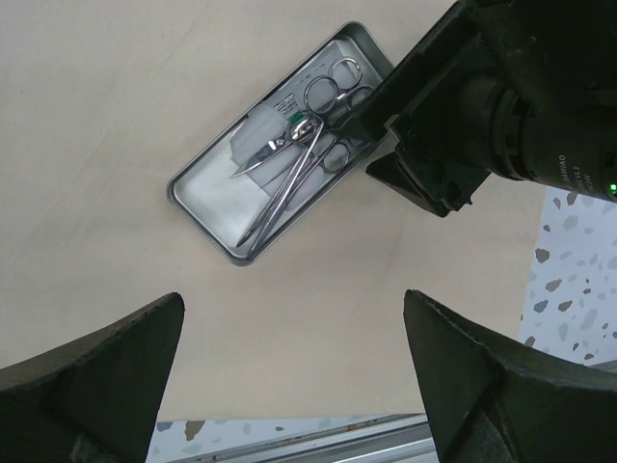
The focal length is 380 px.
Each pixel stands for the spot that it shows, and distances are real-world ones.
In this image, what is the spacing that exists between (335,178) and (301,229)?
52mm

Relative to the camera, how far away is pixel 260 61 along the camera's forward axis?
0.30m

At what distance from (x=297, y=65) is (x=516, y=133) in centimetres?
19.2

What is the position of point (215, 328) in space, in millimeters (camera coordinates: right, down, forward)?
(-86, 81, 325)

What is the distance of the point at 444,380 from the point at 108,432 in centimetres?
9.0

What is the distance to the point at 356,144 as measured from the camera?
322 mm

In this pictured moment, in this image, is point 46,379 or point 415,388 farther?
point 415,388

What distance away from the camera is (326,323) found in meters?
0.35

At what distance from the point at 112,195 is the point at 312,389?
0.799 feet

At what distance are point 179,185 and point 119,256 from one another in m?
0.07

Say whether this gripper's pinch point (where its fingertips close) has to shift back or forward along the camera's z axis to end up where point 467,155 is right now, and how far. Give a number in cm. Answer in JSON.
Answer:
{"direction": "forward", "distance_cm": 6.1}

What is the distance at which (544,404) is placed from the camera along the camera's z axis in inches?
2.45

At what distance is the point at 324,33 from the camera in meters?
0.31

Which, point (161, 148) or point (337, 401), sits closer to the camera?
point (161, 148)

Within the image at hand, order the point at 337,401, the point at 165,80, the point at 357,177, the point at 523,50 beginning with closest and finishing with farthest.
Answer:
the point at 523,50 < the point at 165,80 < the point at 357,177 < the point at 337,401

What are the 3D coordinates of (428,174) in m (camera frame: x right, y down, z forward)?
(0.069, -0.037, 0.229)

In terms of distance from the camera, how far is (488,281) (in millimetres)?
379

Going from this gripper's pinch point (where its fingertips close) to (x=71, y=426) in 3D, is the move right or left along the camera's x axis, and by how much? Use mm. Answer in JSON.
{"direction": "left", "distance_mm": 43}

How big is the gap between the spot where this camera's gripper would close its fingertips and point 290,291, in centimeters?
18.9

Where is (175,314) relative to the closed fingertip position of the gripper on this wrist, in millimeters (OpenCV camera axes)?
(-44, 5, -9)

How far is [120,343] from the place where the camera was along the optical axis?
0.321 feet

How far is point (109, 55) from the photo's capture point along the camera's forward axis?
27.7cm

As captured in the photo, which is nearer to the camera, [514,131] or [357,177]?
[514,131]

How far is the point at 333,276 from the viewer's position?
34.1 cm

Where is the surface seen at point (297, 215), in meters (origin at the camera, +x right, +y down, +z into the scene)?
(-0.015, -0.016, 0.322)

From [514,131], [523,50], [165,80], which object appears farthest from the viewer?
[165,80]

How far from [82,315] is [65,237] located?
2.53 inches
